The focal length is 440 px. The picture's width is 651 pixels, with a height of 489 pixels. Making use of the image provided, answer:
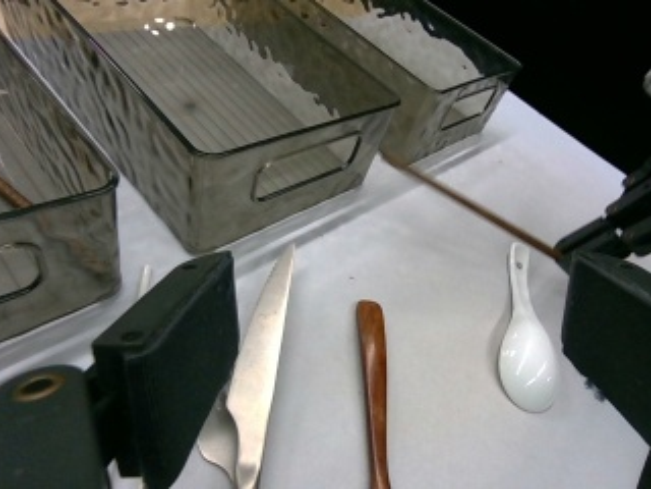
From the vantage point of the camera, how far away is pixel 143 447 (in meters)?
0.069

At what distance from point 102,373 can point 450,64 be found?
1.545 ft

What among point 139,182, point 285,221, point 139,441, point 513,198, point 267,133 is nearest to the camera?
point 139,441

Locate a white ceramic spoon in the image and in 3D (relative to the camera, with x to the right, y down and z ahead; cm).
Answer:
(527,357), at (12.8, 7.1, 26.7)

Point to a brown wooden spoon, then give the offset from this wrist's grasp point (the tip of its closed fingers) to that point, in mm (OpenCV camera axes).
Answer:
(373, 375), offset (6, 62, 121)

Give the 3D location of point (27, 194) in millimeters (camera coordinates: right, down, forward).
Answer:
(-165, -28, 261)

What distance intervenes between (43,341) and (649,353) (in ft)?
0.771

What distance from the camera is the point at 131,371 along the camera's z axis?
6.5 cm

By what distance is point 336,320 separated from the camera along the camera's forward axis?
0.856 feet

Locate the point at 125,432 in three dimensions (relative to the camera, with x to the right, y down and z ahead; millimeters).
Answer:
(-30, 28, 69)

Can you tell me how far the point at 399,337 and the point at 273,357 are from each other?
0.273 feet

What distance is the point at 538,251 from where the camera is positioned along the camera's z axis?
352 mm

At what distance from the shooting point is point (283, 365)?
0.771ft

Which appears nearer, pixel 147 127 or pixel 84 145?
pixel 84 145

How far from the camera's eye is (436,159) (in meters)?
0.400

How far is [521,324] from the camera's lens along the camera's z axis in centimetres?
28.3

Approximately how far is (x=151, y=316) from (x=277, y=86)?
342 mm

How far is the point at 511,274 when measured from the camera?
12.62 inches

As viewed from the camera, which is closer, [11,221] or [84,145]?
[11,221]
